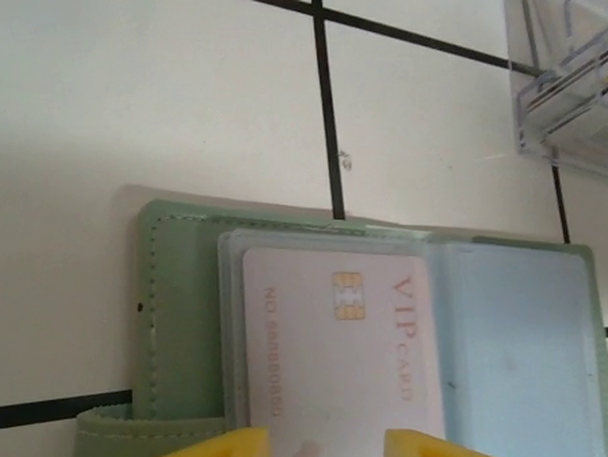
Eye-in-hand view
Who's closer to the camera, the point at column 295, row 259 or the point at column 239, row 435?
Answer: point at column 239, row 435
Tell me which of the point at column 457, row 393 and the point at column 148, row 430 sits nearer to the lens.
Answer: point at column 148, row 430
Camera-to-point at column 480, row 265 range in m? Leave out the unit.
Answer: 0.16
